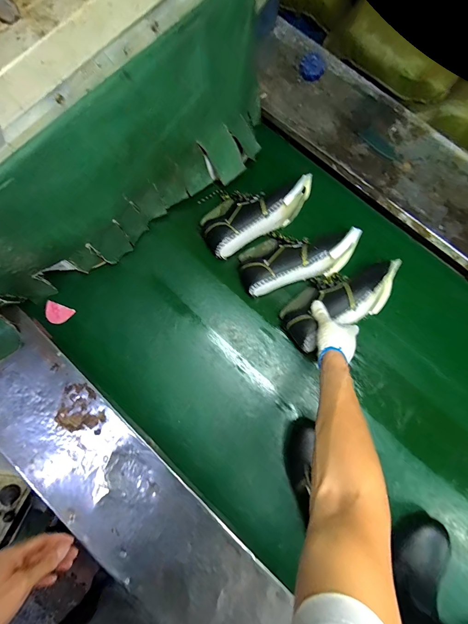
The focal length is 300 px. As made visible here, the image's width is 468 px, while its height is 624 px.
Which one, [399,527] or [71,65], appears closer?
[71,65]

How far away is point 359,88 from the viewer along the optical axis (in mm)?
757

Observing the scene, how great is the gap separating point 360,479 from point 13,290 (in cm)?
71.4

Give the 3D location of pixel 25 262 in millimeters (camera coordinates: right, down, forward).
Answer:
(-406, -96, 576)

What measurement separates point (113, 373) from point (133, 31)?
2.118 ft

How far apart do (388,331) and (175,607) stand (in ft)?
2.399

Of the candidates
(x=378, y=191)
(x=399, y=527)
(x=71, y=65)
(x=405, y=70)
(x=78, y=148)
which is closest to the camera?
(x=71, y=65)

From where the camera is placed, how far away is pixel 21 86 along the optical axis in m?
0.401

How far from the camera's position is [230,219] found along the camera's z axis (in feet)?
2.275

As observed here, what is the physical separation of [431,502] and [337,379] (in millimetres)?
413

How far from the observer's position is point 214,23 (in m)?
0.541

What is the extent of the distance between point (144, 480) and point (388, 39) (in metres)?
1.754

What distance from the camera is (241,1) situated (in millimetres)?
555

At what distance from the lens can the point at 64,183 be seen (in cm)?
52.7

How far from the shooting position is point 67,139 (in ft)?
1.607

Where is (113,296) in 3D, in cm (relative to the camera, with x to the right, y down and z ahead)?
(-31.4, -4.1, 77.0)

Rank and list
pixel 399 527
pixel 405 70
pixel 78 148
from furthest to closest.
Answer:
pixel 405 70 > pixel 399 527 > pixel 78 148

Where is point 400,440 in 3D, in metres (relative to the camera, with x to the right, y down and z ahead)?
(0.385, 0.296, 0.682)

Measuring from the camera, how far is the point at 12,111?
0.412 meters

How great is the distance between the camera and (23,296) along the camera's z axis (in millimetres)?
670

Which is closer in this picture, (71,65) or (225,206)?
(71,65)

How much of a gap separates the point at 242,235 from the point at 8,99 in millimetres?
453
